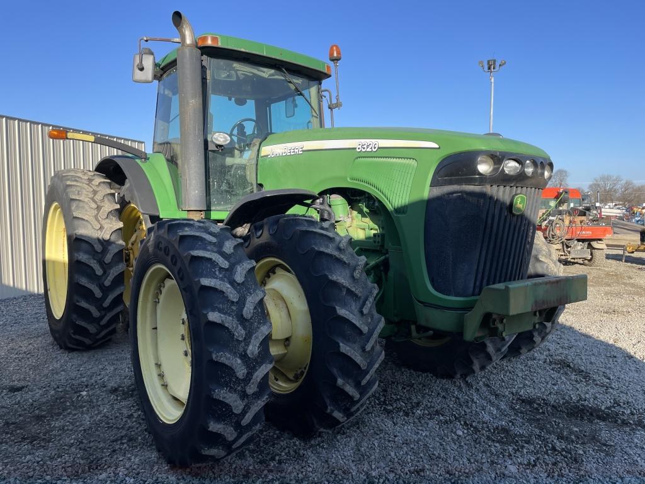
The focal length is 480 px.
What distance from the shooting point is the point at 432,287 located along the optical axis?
267 cm

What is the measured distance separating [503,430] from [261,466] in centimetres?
145

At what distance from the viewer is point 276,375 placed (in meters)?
2.73

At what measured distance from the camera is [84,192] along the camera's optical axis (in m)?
4.09

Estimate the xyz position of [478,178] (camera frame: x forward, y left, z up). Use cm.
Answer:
(258, -85, 34)

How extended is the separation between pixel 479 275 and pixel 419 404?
101 centimetres

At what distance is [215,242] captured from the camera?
2195mm

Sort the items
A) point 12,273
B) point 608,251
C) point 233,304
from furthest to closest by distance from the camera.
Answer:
point 608,251
point 12,273
point 233,304

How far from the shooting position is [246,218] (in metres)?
3.09

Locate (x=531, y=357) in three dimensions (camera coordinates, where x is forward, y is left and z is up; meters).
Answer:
(4.16, -1.82, -1.01)

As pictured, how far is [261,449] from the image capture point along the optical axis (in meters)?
2.47

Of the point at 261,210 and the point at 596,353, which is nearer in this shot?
the point at 261,210

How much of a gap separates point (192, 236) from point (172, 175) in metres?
1.90

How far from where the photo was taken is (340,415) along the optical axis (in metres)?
2.34

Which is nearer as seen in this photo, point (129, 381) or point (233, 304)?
point (233, 304)

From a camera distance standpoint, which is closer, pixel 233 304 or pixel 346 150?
pixel 233 304

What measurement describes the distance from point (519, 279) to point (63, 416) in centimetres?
291

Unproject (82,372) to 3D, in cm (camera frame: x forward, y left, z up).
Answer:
(360, 181, -99)

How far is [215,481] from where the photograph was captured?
2.20m

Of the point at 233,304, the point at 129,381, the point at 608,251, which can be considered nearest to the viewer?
the point at 233,304

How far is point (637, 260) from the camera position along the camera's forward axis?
11922mm

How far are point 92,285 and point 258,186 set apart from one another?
5.15 ft

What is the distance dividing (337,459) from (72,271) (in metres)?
2.64
